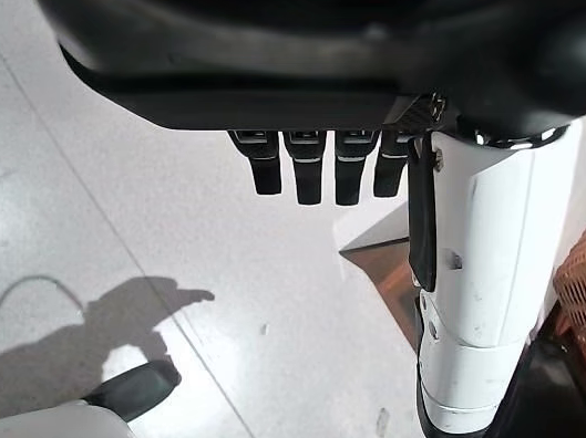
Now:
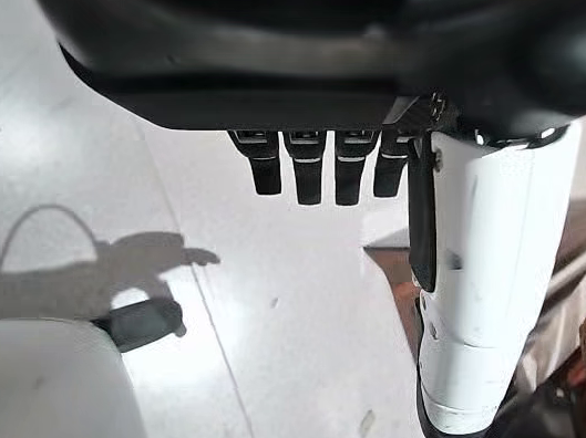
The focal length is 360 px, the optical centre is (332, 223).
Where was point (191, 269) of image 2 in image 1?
[170, 316]
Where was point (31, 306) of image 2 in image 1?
[11, 397]
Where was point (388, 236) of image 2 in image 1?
[360, 236]
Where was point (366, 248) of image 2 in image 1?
[342, 252]
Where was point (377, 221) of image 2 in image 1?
[347, 225]
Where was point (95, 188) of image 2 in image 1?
[53, 258]
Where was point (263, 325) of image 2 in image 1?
[258, 354]
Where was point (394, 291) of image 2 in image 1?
[379, 288]
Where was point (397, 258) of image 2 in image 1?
[373, 255]
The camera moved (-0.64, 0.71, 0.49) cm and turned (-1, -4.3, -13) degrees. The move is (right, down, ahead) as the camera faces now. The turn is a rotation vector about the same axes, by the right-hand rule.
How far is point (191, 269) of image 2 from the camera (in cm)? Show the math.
Match in image 1: (170, 316)
Lens distortion: small
With the camera's turn undone = (170, 316) rotated by (1, 4.3, 13) degrees = (187, 272)
Parallax in x = 187 - 191 = -4 px, too small to triangulate
Estimated depth ≈ 54.3 cm
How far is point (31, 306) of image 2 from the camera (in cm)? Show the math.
Match in image 1: (11, 397)
Lens distortion: small
With the camera's turn undone = (11, 397) rotated by (1, 4.3, 13) degrees = (31, 311)
Parallax in y = 311 - 306 = 5 px, too small to triangulate
Estimated depth ≈ 46.0 cm
